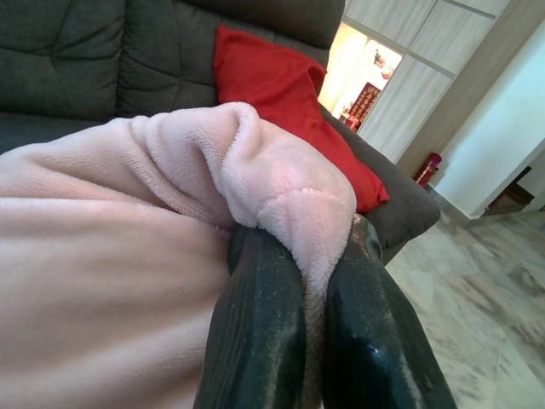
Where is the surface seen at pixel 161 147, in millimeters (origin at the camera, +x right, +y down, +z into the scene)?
(-33, -15, 100)

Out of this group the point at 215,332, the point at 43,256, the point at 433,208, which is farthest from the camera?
the point at 433,208

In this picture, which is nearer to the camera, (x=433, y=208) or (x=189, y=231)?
(x=189, y=231)

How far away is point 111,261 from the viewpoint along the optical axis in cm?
9.1

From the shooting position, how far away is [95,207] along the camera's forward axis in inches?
3.79

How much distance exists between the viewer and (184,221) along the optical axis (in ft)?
0.33

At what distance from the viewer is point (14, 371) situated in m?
0.07

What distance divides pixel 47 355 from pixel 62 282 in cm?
1.6

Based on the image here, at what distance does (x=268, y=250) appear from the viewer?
66mm

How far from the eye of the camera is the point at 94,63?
799mm

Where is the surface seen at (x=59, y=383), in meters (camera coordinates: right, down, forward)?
(-0.048, 0.041, 0.076)

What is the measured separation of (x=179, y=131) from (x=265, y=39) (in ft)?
3.31

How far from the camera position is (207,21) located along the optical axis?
892 millimetres

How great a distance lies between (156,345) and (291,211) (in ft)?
0.16

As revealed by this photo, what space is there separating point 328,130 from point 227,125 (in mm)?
951

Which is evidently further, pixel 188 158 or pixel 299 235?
pixel 188 158

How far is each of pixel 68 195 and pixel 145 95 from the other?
2.804ft

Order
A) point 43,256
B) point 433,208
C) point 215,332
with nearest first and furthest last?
point 215,332 → point 43,256 → point 433,208

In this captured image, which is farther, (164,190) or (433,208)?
(433,208)

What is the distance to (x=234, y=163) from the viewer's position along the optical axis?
8.5 cm

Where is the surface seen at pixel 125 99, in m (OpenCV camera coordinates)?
(-0.370, -0.246, 0.857)

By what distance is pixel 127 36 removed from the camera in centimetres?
82.2

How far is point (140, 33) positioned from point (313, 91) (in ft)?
1.62
